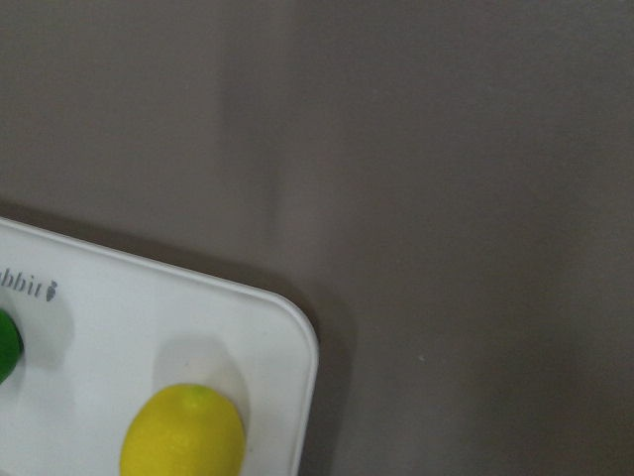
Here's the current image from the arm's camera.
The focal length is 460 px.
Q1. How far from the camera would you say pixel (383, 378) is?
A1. 0.248 metres

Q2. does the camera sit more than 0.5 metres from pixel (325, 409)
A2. no

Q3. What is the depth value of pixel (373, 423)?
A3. 0.255 metres

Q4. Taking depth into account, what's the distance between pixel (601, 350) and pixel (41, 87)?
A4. 0.349 metres

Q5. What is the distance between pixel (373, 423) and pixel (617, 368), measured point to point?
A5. 0.124 metres

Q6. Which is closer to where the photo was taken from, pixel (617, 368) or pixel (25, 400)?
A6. pixel (617, 368)

